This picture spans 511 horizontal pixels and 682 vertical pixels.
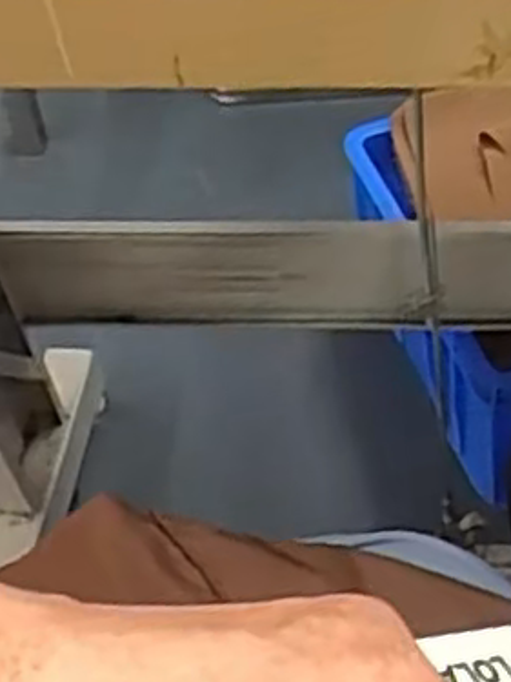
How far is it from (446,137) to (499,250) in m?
0.25

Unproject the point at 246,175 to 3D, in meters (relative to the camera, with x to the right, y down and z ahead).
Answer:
(-0.011, -0.217, 1.538)

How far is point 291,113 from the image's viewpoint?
145.2 centimetres

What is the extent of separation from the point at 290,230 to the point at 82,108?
66.7 cm

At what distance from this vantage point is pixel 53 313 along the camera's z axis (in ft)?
3.30

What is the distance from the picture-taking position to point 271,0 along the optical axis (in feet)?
1.04

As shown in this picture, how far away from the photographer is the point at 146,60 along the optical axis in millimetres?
336

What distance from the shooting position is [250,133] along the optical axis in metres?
1.48

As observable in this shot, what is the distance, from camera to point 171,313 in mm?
992

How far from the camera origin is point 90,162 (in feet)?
5.11

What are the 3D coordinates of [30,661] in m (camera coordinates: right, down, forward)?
(-0.031, 0.045, 0.164)

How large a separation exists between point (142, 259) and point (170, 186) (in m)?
0.64

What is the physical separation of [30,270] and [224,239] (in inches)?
6.72

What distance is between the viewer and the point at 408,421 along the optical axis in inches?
49.23

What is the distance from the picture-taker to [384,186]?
3.787 ft

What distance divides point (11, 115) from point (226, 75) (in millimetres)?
1231

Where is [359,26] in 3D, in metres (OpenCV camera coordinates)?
(0.029, -0.086, 0.319)
